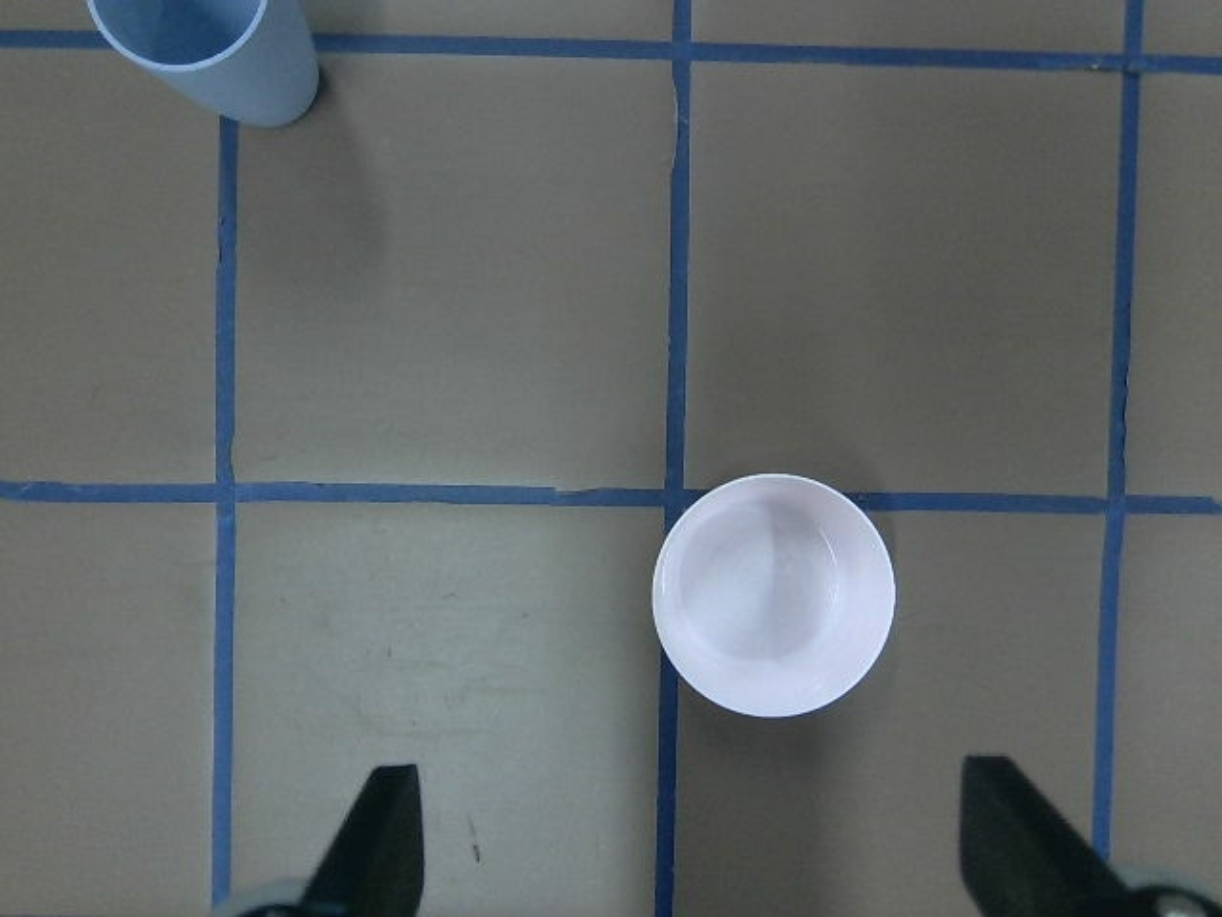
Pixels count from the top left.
How wide must the gripper open to fit around the pink bowl? Roughly is fine. Roughly 119mm
